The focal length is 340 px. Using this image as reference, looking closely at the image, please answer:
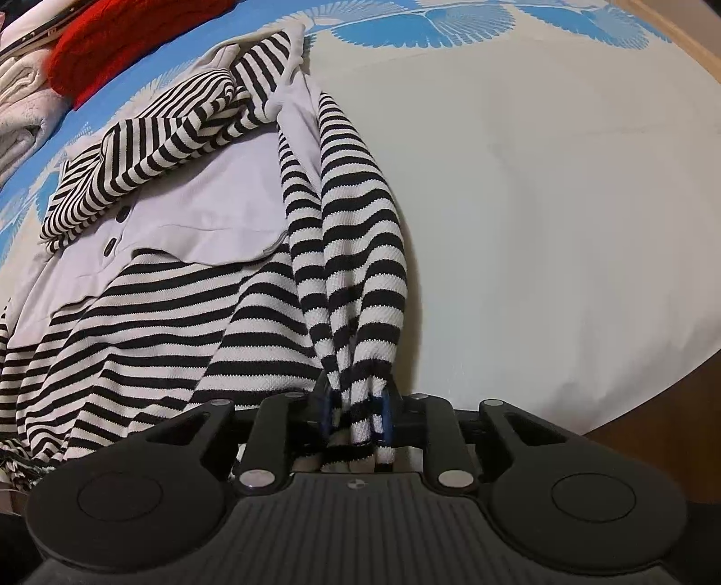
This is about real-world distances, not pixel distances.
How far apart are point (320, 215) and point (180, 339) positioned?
0.12 metres

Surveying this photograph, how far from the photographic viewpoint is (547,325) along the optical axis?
0.16 m

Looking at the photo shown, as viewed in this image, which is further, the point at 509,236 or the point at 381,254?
the point at 509,236

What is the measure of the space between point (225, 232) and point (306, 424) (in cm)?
17.2

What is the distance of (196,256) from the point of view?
8.51 inches

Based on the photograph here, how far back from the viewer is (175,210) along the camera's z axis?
24.6 centimetres

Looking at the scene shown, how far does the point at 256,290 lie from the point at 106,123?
1.976 ft

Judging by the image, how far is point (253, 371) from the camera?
0.507ft

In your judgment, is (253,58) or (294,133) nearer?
(294,133)

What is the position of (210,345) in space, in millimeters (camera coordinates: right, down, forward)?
(-88, 26, 187)

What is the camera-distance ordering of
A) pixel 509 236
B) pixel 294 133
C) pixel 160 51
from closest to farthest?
1. pixel 509 236
2. pixel 294 133
3. pixel 160 51

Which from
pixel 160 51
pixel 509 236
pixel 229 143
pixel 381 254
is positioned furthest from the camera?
pixel 160 51

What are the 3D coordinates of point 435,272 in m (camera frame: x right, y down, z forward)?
(0.045, -0.017, 0.190)

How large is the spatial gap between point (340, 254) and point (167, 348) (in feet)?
0.44

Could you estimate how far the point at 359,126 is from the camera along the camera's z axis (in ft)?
0.84

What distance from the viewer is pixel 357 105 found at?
0.884 feet

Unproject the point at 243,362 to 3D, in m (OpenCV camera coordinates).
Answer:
(-0.057, 0.029, 0.158)

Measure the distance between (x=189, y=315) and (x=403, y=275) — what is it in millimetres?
143

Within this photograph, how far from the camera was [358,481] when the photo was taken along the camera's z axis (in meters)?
0.06

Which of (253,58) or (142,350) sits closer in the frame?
(142,350)

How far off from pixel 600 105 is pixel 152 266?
1.375ft

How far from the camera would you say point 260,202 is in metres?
0.23

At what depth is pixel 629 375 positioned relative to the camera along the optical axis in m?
0.14
